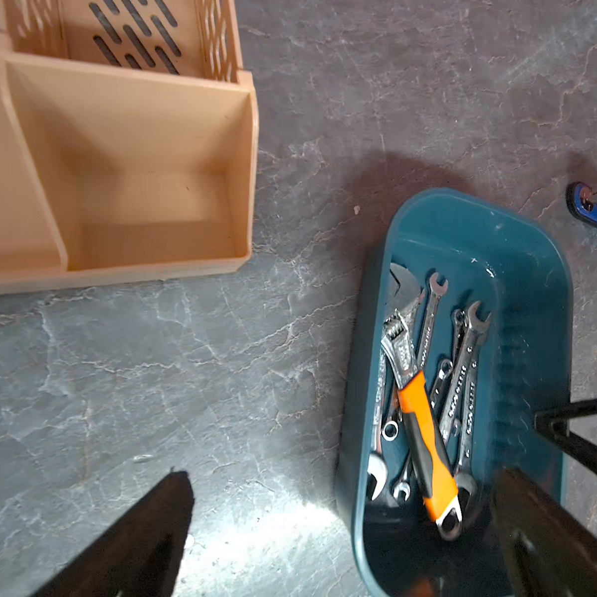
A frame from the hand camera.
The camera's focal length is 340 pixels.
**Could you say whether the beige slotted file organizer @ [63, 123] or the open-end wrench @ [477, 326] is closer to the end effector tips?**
The beige slotted file organizer.

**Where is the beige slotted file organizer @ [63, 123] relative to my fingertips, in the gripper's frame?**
Left by 11.8 cm, up by 8.5 cm and forward by 9.5 cm.

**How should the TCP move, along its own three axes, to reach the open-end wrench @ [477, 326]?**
Right by 12.2 cm, down by 7.2 cm and forward by 19.7 cm.

